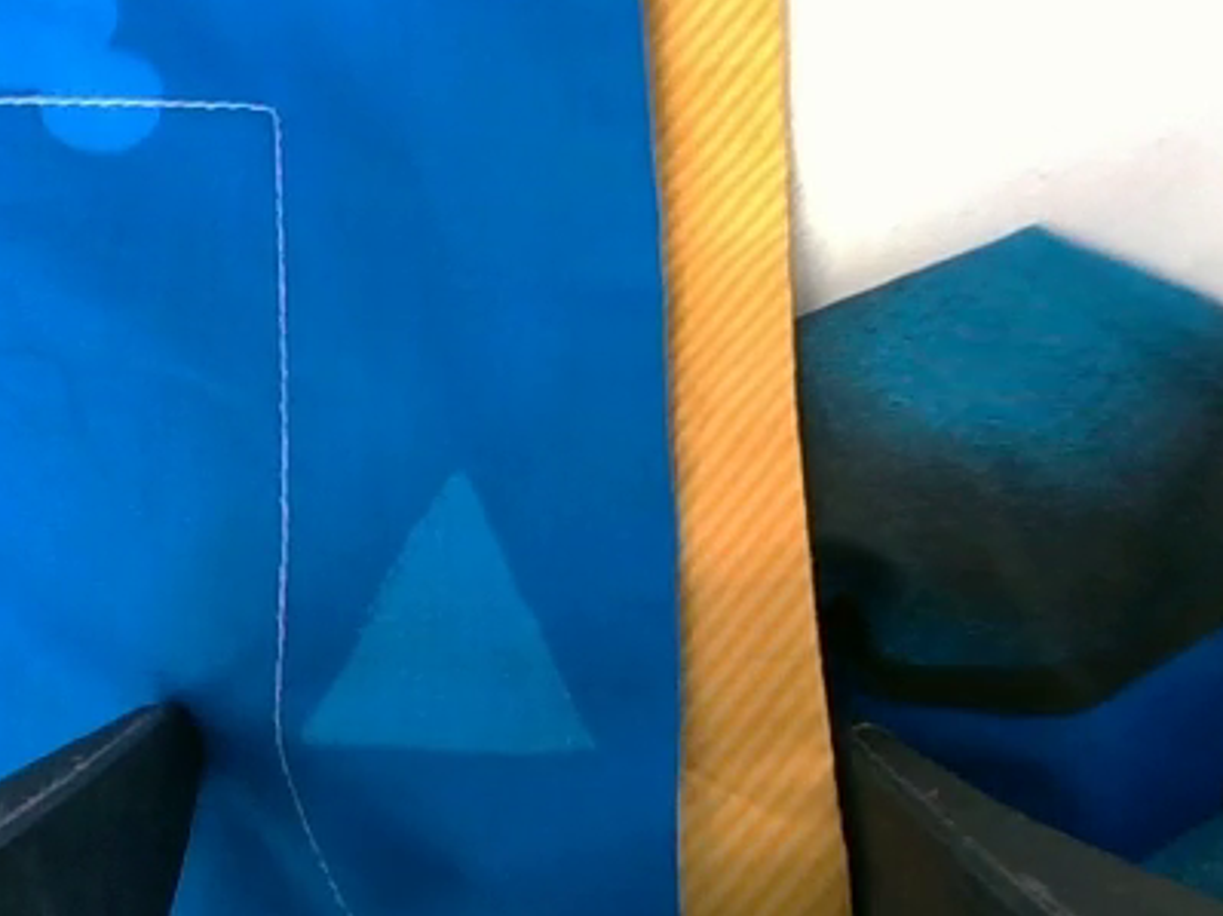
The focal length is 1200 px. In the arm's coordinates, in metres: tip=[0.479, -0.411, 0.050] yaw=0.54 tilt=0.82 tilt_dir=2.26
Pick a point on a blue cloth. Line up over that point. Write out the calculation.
Blue cloth: pixel (179, 234)
Spot straight below the gripper: (501, 734)
Error right in the picture: about -0.034 m
Error up in the picture: about 0.059 m
Picture right, in the arm's axes = (cos(yaw), sin(yaw)) = (cos(0.54), sin(0.54)) = (0.858, 0.514)
Picture up, in the arm's axes = (-sin(yaw), cos(yaw)) = (-0.514, 0.858)
Move = error right * picture right + error up * picture up = -0.034 * (0.858, 0.514) + 0.059 * (-0.514, 0.858) = (-0.059, 0.033) m
Goal = tip + move = (0.479, -0.411) + (-0.059, 0.033) = (0.420, -0.378) m
Distance to move = sqrt((-0.059)^2 + 0.033^2) = 0.068 m
Lined up to begin with (within 0.02 m)? 0.068 >= 0.02, so no
